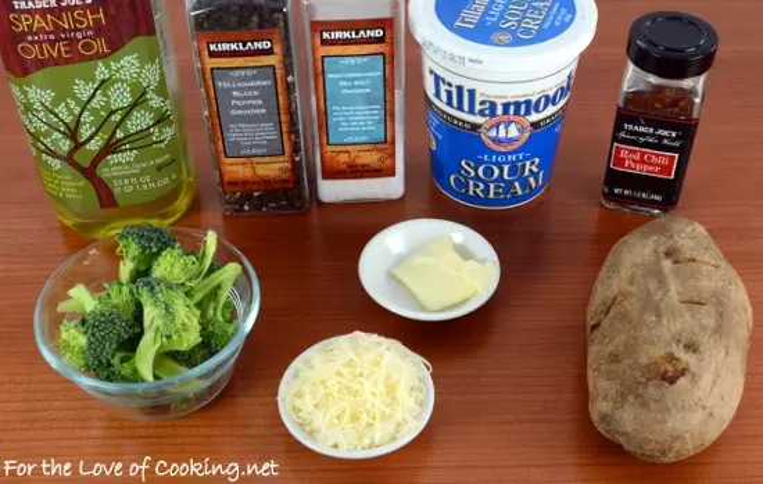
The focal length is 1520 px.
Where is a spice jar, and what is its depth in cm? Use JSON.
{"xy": [658, 111], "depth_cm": 77.8}
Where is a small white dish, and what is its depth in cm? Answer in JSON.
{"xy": [348, 454], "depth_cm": 68.9}
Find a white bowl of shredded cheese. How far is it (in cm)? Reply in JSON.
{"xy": [357, 397], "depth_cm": 70.7}
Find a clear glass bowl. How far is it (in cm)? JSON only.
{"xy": [160, 390], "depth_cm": 69.8}
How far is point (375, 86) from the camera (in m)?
0.789
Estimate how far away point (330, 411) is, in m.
0.700
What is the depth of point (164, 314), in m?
0.691
